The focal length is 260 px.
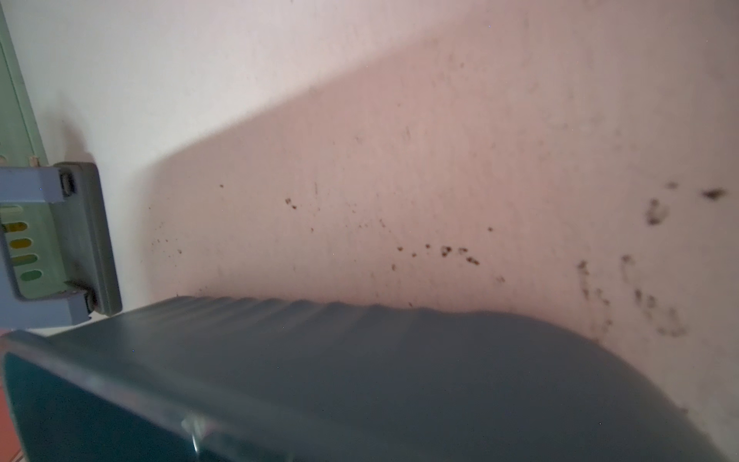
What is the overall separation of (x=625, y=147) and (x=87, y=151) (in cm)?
28.7

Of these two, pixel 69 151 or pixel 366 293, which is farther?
pixel 69 151

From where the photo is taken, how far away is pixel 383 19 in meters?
0.080

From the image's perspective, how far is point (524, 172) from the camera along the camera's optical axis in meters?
0.070

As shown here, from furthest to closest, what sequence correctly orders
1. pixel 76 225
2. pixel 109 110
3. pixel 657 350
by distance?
pixel 76 225 > pixel 109 110 > pixel 657 350

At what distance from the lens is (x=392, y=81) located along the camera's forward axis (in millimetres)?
82

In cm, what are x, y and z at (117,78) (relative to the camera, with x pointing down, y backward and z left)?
(-8.3, -15.1, 14.0)

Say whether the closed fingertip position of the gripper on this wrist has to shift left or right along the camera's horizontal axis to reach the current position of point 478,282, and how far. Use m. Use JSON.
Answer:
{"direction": "right", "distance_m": 0.037}

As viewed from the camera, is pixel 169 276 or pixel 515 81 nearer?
pixel 515 81

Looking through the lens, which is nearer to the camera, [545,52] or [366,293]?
[545,52]

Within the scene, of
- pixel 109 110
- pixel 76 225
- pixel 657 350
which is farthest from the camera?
pixel 76 225

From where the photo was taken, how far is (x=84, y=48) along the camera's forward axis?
161 mm

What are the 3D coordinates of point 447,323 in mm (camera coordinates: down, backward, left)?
(27, -81, -28)

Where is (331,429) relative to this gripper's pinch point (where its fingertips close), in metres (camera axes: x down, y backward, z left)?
(-0.014, 0.044, 0.006)

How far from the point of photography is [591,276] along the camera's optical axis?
0.068 m

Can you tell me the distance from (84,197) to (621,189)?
28.2cm

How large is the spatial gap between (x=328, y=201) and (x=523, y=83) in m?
0.069

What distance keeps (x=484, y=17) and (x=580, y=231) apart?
0.059m

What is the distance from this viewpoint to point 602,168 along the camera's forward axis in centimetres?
6.3

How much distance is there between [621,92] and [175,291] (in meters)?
0.216

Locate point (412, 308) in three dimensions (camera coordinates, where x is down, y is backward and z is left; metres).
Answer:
(0.026, -0.092, -0.020)

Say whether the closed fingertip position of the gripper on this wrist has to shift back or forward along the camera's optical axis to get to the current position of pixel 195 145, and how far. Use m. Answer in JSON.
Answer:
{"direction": "forward", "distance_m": 0.035}

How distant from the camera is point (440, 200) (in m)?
0.081

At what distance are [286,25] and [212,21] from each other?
0.041 meters

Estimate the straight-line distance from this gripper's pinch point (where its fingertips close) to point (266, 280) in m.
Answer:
0.059

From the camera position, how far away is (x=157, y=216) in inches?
6.25

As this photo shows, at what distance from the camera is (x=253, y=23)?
3.99 inches
